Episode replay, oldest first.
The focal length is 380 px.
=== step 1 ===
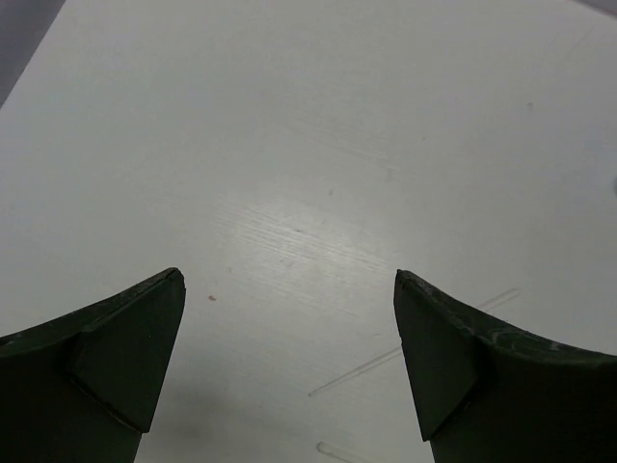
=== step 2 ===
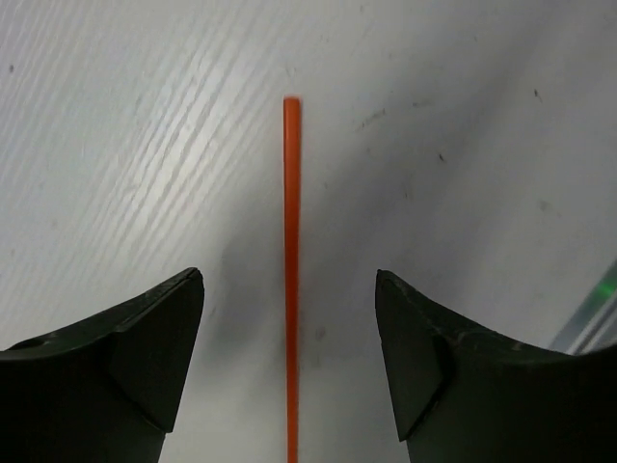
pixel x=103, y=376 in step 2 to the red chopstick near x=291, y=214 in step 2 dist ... 10.5 centimetres
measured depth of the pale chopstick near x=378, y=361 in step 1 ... 35.2 centimetres
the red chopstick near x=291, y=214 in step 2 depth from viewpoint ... 16.8 centimetres
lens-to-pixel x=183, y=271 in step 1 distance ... 34.7 centimetres
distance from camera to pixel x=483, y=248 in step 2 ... 17.6 centimetres
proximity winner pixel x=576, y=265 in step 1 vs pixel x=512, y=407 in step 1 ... Pixel x=512, y=407 in step 1
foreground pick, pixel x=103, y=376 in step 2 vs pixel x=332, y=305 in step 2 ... Pixel x=103, y=376 in step 2
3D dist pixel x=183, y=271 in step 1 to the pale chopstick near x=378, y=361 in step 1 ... 19.9 centimetres
